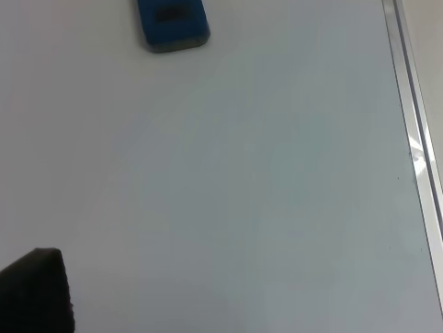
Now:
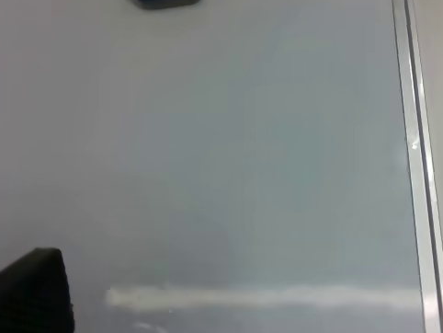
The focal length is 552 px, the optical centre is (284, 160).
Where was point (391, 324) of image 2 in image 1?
[411, 326]
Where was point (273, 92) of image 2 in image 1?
[279, 118]
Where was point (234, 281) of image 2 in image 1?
[252, 295]
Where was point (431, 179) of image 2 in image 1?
[438, 189]
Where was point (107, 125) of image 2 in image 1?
[123, 158]
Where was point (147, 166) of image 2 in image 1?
[162, 193]
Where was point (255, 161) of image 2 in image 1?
[265, 181]
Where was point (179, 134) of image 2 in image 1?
[192, 162]
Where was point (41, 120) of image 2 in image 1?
[61, 158]
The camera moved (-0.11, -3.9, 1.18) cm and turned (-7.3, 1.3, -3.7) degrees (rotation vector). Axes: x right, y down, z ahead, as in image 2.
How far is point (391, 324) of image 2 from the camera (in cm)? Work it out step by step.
In image 1: (411, 326)
Lens distortion: small
Corrected for the turn = (411, 326) rotated by (7.3, -1.3, 3.7) degrees = (386, 258)
Shift in y = 258 - 324 = -66 px
Pixels from centre = 258 - 160 = 98 px
Depth = (focal length · move down - pixels from centre · move ahead) / shift = (552 · (-3.9) - 98 · 1.18) / (-66) = (-2152.8 - 115.64) / (-66) = -2268.44 / (-66) = 34.4 cm
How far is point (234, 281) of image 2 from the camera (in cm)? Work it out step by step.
In image 1: (252, 295)
Lens distortion: small
Corrected for the turn = (252, 295) rotated by (7.3, -1.3, 3.7) degrees = (234, 220)
Shift in y = 220 - 281 = -61 px
Pixels from centre = 220 - 160 = 60 px
Depth = (focal length · move down - pixels from centre · move ahead) / shift = (552 · (-3.9) - 60 · 1.18) / (-61) = (-2152.8 - 70.8) / (-61) = -2223.6 / (-61) = 36.5 cm
